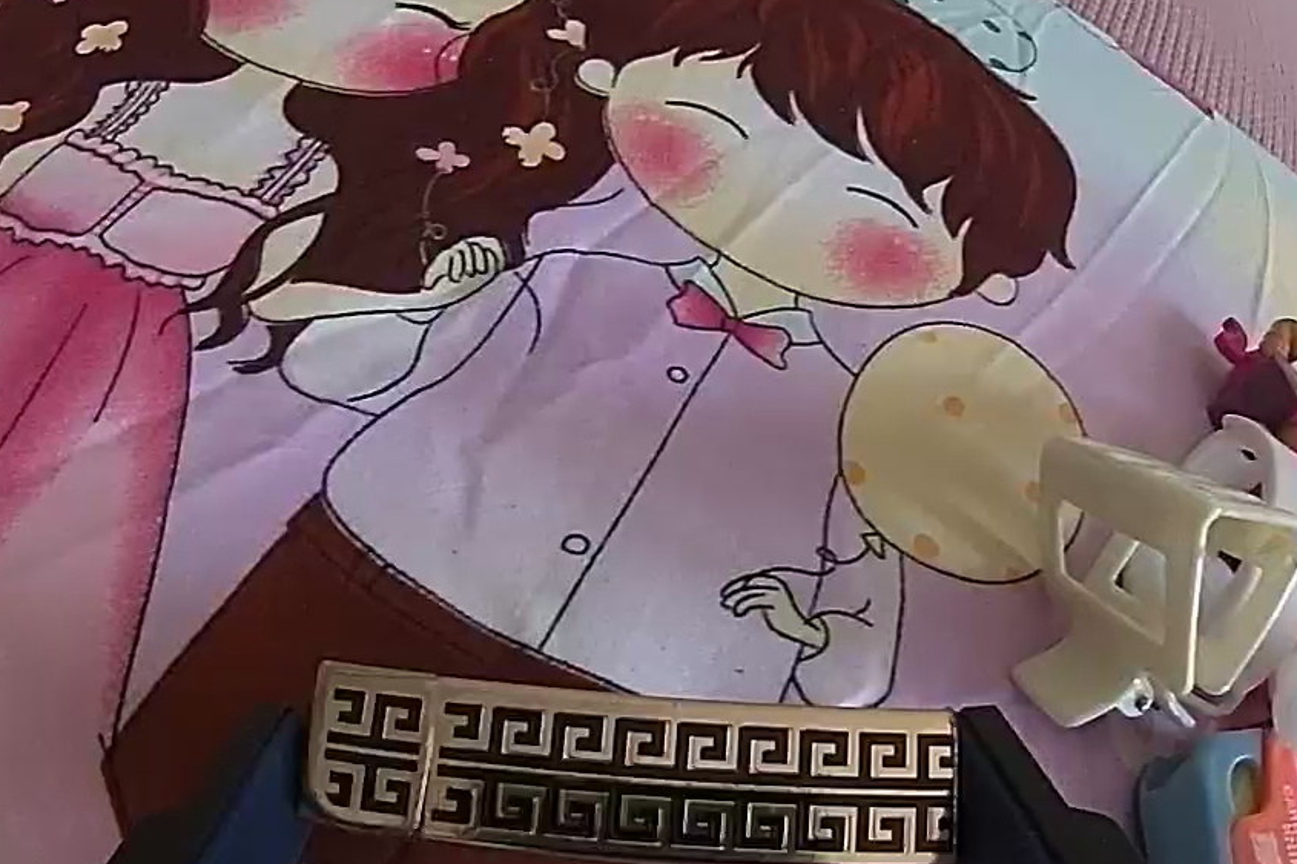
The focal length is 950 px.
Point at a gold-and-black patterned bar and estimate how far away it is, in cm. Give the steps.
Location: (412, 754)
Endpoints: (626, 859), (639, 696)
Apparent size = √((639 − 626)² + (859 − 696)²) = 164 px
Physical size ≈ 1.9 cm
Distance from the camera = focal length × physical size ÷ apparent size = 950 × 1.9 ÷ 164 = 11.0 cm
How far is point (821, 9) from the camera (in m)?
0.251
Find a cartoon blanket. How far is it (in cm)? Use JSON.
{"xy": [361, 200], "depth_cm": 17.8}
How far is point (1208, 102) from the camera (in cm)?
34.0
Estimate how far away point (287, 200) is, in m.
0.173
